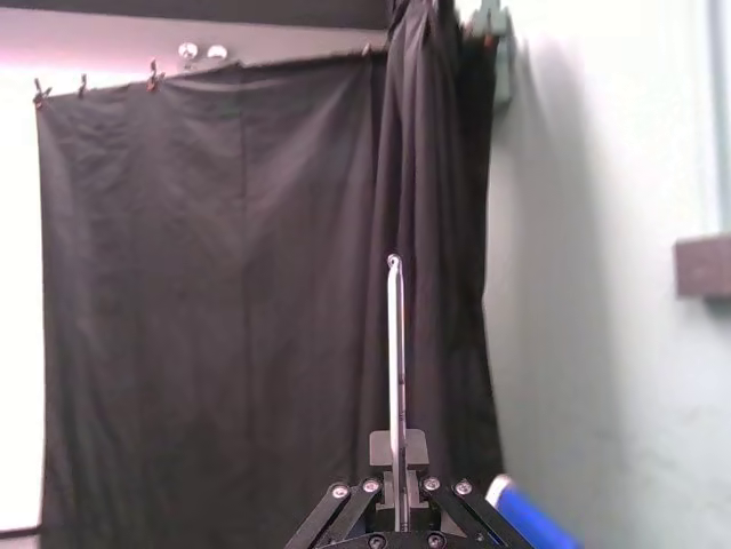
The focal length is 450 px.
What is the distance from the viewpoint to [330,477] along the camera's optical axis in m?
1.150

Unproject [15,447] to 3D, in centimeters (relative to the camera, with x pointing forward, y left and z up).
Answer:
(134.5, 106.9, -50.0)

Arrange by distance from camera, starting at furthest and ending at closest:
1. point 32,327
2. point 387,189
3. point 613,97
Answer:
point 32,327
point 387,189
point 613,97

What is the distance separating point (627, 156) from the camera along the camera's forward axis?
824mm

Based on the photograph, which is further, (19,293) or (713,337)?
(19,293)

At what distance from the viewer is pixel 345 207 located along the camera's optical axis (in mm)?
1248

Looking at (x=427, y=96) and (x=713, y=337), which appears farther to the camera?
(x=427, y=96)

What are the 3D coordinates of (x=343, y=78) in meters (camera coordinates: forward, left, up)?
(1.303, 0.078, 0.591)

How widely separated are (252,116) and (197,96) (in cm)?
19.2

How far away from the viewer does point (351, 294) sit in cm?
119.8

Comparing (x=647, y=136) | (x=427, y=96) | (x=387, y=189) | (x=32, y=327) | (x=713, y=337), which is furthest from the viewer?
(x=32, y=327)

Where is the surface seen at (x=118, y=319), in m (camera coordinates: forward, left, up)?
(1.338, 0.754, -0.113)

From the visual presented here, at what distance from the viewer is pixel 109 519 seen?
1302mm

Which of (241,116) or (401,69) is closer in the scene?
(401,69)

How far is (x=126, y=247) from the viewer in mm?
1351

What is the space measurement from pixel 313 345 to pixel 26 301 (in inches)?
37.63

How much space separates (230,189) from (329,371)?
595 mm

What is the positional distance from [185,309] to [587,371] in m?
1.064

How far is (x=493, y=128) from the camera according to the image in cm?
136.2

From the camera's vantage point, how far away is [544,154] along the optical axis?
1.098 meters

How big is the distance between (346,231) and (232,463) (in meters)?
0.727

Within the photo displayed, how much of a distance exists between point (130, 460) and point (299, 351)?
60.4 cm

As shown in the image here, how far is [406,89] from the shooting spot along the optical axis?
108.8cm
